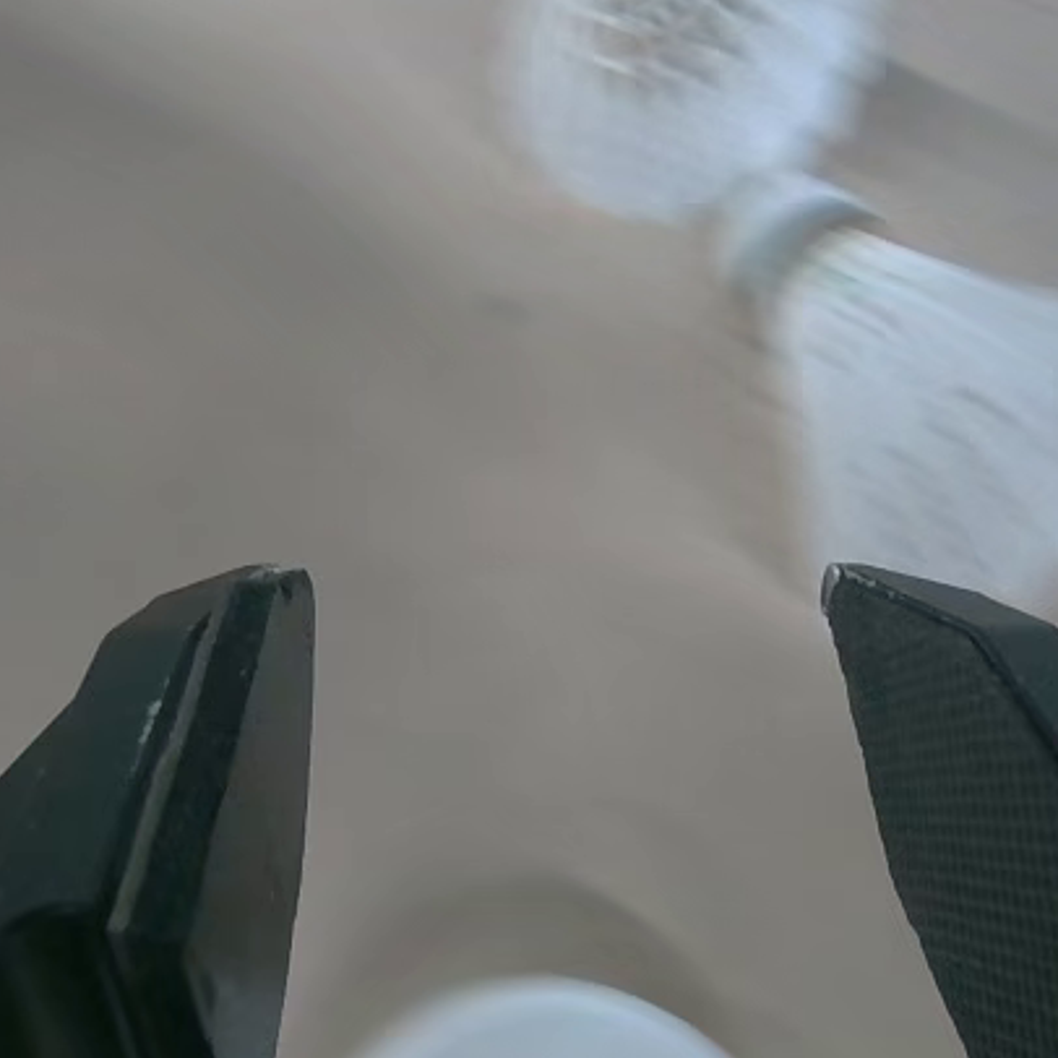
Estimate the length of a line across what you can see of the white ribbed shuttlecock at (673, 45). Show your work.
Physical size ≈ 8.3 cm
Opposite edges: (509, 45), (876, 45)
Apparent size = 876 − 509 = 367 px
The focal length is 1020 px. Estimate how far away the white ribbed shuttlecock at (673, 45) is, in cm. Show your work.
Distance = focal length × physical size / apparent size = 1020 × 8.3 / 367 = 23.1 cm
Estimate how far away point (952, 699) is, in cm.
7.8
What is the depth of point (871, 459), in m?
0.172
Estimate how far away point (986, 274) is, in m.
0.194
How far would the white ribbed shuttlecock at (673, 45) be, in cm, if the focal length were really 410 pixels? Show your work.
Distance = focal length × physical size / apparent size = 410 × 8.3 / 367 = 9.3 cm
